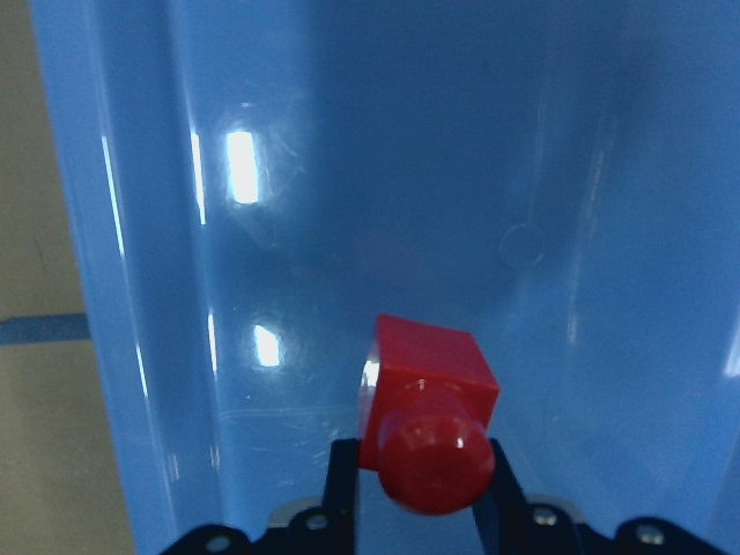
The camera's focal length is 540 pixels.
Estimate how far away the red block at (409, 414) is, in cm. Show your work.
Real span ≈ 3.6 cm
Edge pixels: (360, 411), (490, 419)
Span in the image = √((490 − 360)² + (419 − 411)²) = 130 px
Depth = focal length × real span ÷ span in the image = 540 × 3.6 ÷ 130 = 15.0 cm
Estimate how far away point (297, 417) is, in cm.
19.9
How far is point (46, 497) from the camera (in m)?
0.199
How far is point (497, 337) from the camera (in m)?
0.197
